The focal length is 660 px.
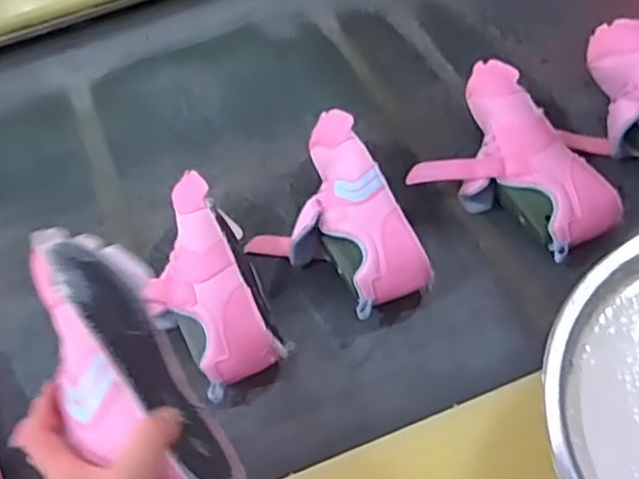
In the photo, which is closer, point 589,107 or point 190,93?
point 589,107

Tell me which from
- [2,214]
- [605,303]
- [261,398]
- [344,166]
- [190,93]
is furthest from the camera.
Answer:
[190,93]

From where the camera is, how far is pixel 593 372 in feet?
1.515

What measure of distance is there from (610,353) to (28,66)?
0.854 m

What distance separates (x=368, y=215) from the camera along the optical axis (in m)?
0.637

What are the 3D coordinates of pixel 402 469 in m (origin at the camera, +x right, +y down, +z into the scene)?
(0.064, 0.177, 0.498)

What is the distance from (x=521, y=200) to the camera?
67.2 centimetres

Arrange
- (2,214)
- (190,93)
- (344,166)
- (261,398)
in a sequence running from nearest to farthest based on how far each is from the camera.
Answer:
(261,398) → (344,166) → (2,214) → (190,93)

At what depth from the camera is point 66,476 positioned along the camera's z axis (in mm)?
387

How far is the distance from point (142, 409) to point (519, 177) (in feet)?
1.470

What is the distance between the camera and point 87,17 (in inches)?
40.02

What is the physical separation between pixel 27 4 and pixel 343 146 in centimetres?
61.6

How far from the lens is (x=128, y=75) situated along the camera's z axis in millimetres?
930

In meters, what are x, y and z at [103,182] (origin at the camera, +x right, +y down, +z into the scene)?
(-0.261, -0.068, 0.807)

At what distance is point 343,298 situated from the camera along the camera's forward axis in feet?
2.186

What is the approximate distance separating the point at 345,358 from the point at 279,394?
0.072 metres

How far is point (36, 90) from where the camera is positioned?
0.926 metres

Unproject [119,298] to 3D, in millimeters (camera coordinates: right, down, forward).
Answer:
(-140, 42, 459)

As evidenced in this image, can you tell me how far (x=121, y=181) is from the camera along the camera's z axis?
0.803 metres

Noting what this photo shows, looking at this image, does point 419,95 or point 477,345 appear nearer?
point 477,345

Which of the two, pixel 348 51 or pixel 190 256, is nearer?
pixel 190 256

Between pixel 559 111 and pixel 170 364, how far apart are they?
58.4cm

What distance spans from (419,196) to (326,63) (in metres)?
0.273
